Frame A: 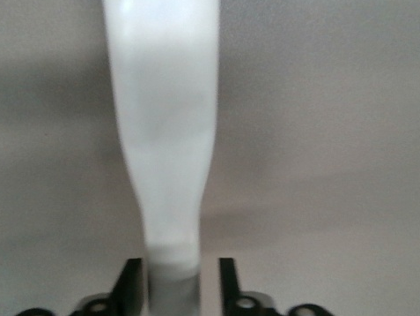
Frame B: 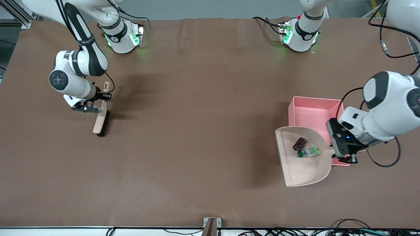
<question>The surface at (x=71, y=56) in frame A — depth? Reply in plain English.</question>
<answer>The surface at (x=71, y=56) in frame A has a depth from the camera of 15.9 cm.</answer>
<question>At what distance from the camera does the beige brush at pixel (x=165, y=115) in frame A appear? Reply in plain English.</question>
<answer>The distance between the lens and the beige brush at pixel (x=165, y=115) in frame A is 12.1 cm.</answer>
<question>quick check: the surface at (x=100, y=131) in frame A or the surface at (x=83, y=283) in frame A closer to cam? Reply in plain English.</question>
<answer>Of the surface at (x=83, y=283) in frame A and the surface at (x=100, y=131) in frame A, the one nearer the lens is the surface at (x=100, y=131) in frame A.</answer>
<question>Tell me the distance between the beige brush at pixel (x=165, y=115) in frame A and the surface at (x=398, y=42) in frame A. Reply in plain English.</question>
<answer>Measured point to point, the beige brush at pixel (x=165, y=115) in frame A and the surface at (x=398, y=42) in frame A are 12.7 cm apart.</answer>
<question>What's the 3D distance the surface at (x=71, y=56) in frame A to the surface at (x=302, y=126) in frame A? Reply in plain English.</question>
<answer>Straight-line distance, the surface at (x=71, y=56) in frame A to the surface at (x=302, y=126) in frame A: 12.1 cm.</answer>
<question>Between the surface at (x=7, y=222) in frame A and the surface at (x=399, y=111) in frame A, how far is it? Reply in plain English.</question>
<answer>The actual distance between the surface at (x=399, y=111) in frame A and the surface at (x=7, y=222) in frame A is close to 22.5 cm.</answer>
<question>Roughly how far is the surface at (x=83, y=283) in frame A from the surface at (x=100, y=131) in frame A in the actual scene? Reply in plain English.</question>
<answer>A straight line from the surface at (x=83, y=283) in frame A to the surface at (x=100, y=131) in frame A would be 10.1 cm long.</answer>
